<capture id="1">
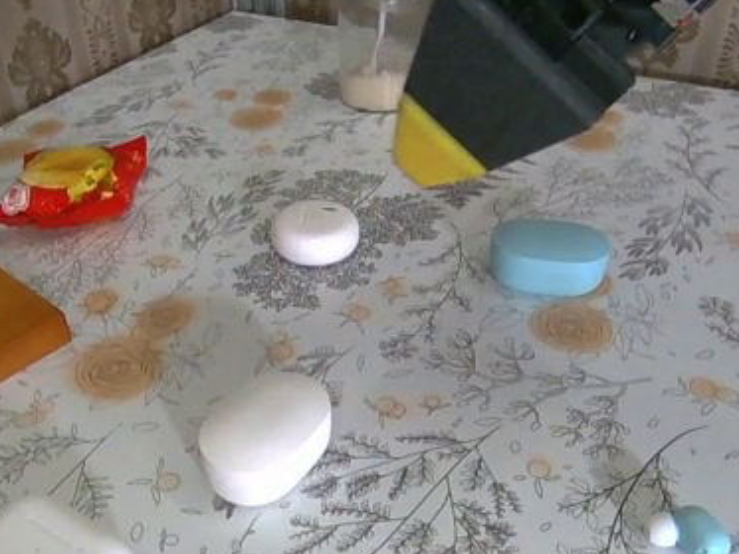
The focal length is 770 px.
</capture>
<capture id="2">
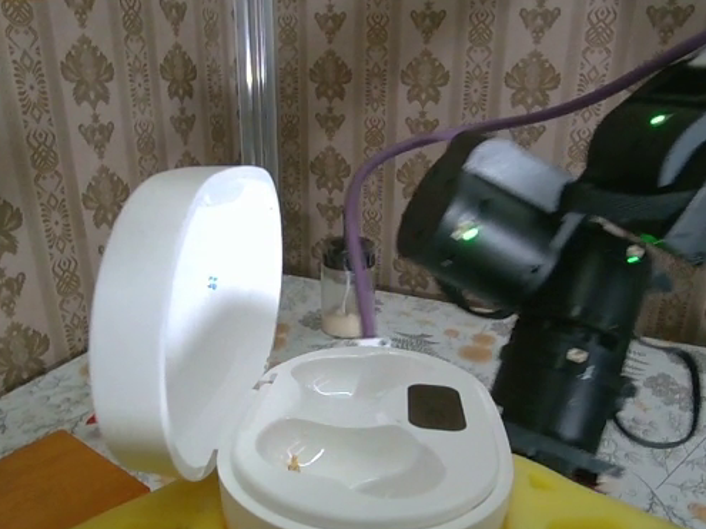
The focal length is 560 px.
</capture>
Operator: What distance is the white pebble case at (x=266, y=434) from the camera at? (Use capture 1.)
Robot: 28.8 cm
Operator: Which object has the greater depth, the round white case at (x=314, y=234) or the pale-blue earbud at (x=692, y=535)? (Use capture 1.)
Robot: the round white case
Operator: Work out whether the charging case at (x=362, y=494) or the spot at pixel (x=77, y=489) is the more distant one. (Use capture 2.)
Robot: the spot at pixel (x=77, y=489)
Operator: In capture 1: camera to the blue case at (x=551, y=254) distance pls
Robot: 39.4 cm
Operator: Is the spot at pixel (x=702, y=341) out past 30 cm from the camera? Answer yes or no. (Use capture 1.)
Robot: yes
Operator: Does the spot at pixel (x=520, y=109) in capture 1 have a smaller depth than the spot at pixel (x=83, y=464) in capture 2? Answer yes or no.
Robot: yes
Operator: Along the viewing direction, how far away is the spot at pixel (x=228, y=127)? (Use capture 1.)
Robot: 57.3 cm
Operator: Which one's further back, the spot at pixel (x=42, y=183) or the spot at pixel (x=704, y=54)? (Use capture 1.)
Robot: the spot at pixel (x=704, y=54)
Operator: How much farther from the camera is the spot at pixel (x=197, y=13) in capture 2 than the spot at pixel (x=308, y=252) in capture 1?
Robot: 32.1 cm
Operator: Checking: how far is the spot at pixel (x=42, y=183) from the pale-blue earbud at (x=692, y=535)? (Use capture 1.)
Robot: 38.0 cm
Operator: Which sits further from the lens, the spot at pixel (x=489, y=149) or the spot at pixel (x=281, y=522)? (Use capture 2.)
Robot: the spot at pixel (x=489, y=149)
